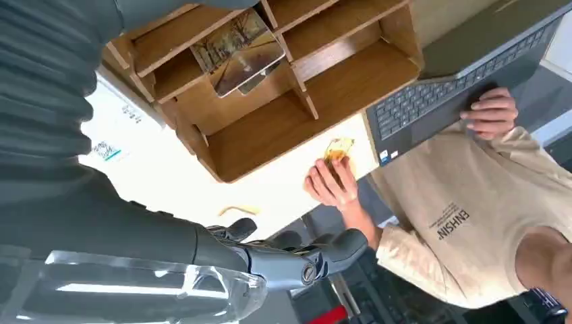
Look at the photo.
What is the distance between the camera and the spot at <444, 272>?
Around 0.717 m.
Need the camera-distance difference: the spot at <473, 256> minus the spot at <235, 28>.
Around 0.485 m.
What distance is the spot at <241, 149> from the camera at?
Around 0.279 m.
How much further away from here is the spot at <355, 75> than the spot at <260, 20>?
Around 0.067 m.
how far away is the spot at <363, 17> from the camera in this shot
Around 0.226 m.
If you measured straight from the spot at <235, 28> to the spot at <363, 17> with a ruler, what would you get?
Around 0.100 m.
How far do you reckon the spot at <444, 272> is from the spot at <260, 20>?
Around 0.752 m.
